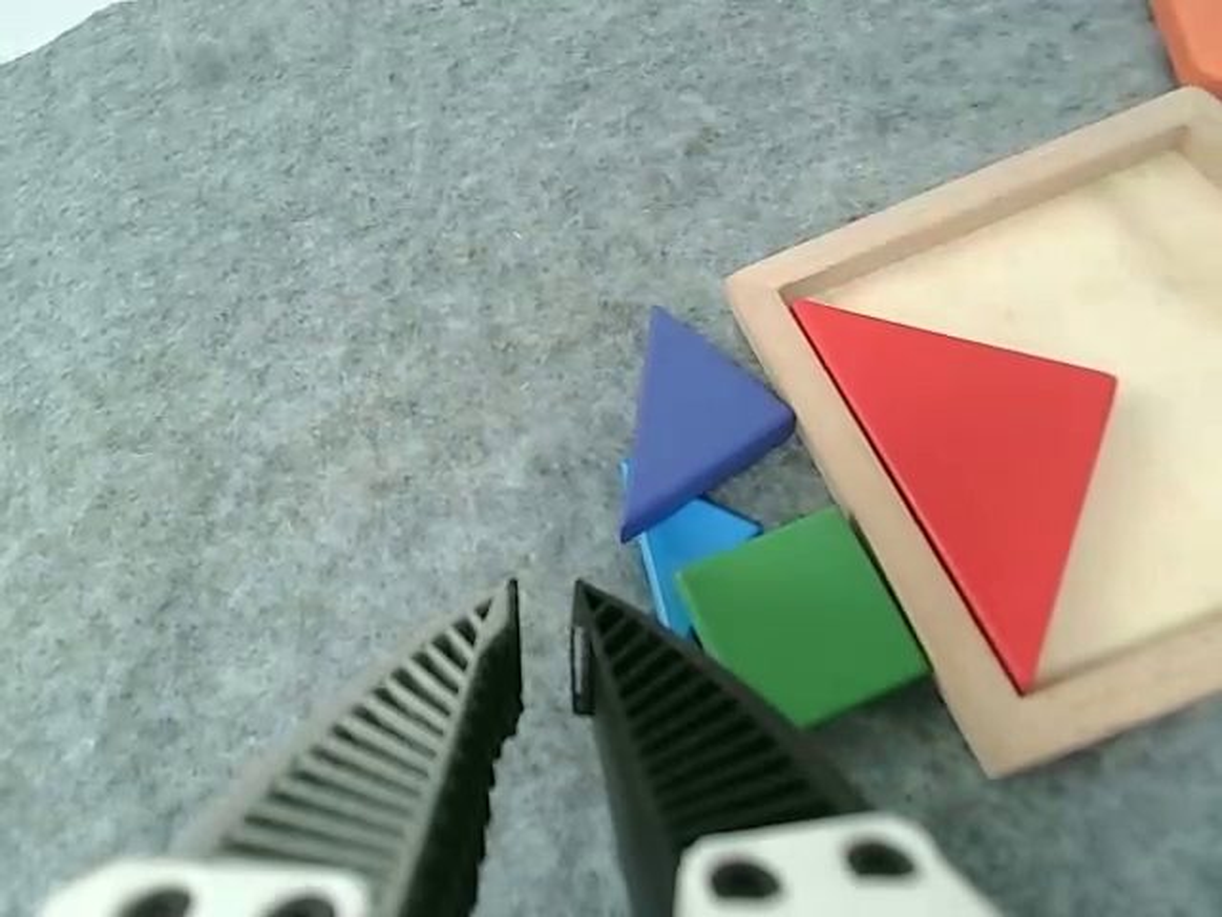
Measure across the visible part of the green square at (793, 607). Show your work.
Real size ≈ 3.6 cm
Edge pixels: (762, 534), (839, 711)
Size in the image = √((839 - 762)² + (711 - 534)²) = 193 px
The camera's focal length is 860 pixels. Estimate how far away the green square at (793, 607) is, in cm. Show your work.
Distance = focal length × real size / size in the image = 860 × 3.6 / 193 = 16.0 cm
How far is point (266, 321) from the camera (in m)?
0.252
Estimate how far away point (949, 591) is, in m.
0.165
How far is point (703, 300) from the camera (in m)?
0.219
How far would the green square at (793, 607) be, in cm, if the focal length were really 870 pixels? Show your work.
Distance = focal length × real size / size in the image = 870 × 3.6 / 193 = 16.2 cm
